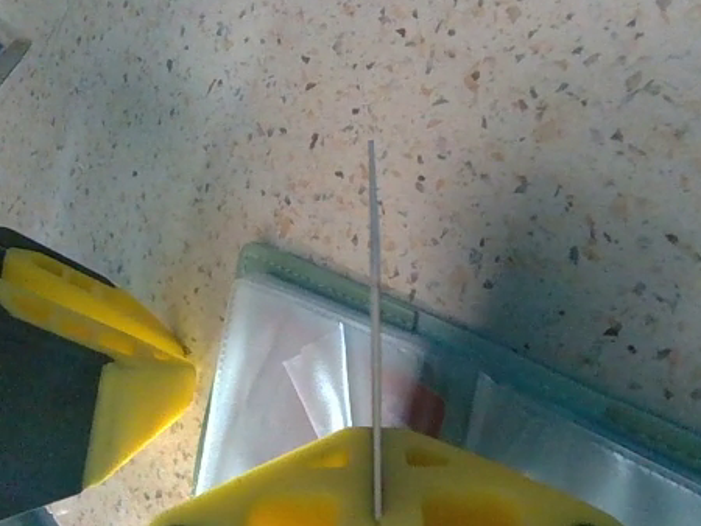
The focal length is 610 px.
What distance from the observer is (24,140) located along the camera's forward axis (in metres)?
0.274

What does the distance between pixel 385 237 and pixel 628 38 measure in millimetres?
65

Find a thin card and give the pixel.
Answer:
[374,305]

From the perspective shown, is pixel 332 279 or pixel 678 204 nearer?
pixel 678 204

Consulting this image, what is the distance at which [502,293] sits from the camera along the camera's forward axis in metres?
0.123

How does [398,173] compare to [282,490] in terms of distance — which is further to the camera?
[398,173]

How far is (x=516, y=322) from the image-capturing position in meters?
0.121

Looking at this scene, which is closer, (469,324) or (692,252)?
(692,252)

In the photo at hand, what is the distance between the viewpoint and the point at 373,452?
0.082 metres

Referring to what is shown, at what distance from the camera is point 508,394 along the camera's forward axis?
0.395 ft

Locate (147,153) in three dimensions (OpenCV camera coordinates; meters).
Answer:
(-0.069, -0.038, 0.208)

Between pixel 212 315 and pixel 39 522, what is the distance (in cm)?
17.8

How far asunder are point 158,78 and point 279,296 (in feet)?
0.305

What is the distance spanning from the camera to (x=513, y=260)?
12.1 cm

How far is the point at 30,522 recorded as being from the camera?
0.292 m

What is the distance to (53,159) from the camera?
0.256 m

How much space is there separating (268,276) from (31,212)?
0.158 meters

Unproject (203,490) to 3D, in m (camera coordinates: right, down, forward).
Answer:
(-0.044, 0.068, 0.187)
